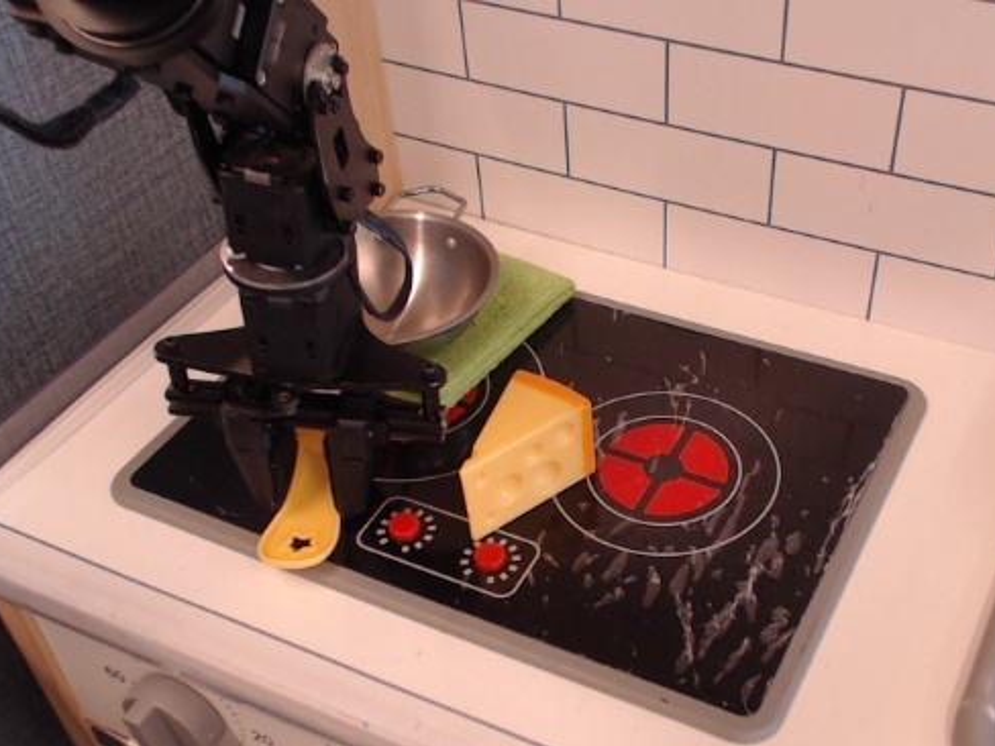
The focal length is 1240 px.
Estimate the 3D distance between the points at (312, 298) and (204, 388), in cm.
7.2
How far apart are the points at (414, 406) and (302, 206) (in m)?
0.094
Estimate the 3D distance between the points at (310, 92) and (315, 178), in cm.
3.5
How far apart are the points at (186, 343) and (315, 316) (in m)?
0.060
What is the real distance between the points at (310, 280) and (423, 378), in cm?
5.7
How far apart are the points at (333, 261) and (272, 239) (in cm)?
2.2
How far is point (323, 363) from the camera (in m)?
0.429
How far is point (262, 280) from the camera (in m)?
0.399
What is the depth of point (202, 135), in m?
0.380
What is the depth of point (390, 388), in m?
0.439
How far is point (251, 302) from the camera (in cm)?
41.3
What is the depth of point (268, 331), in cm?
42.1
